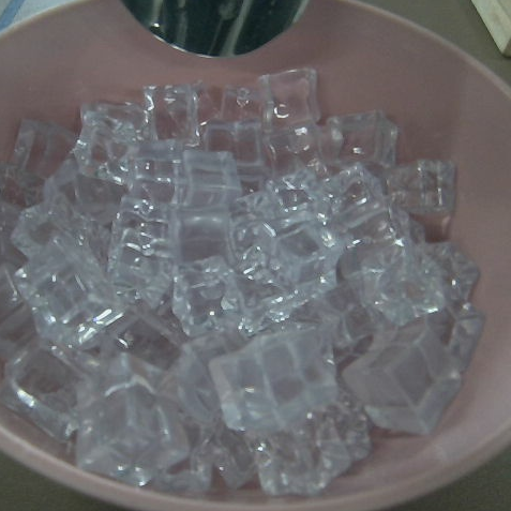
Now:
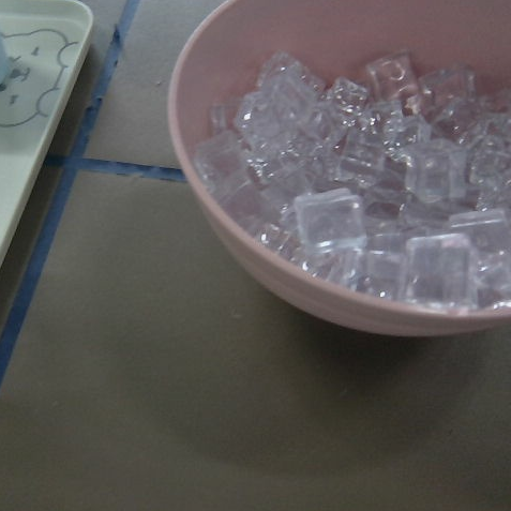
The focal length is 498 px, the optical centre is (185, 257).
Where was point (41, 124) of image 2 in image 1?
out of view
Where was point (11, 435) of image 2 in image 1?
out of view
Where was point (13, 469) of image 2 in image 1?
out of view
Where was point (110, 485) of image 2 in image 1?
out of view
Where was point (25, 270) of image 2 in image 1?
out of view
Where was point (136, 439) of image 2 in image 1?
out of view
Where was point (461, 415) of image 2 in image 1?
out of view
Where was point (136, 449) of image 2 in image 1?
out of view
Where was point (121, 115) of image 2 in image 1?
out of view
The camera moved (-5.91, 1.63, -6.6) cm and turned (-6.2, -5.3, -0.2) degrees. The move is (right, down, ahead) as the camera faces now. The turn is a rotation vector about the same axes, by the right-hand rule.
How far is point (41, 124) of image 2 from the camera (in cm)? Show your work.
Match in image 1: out of view, so can't triangulate
Depth by eye: about 34.6 cm
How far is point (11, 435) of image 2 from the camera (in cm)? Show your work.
Match in image 1: out of view, so can't triangulate
Depth by eye: about 24.7 cm
